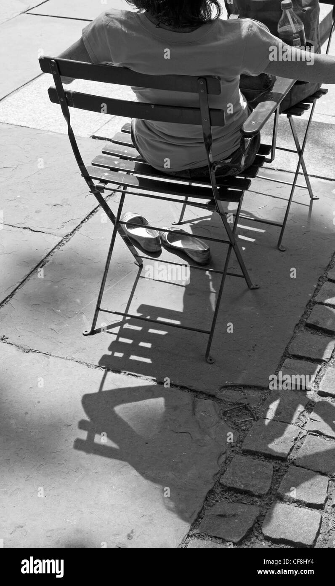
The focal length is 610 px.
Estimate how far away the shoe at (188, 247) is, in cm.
328.1
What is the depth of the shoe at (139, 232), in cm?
322.1
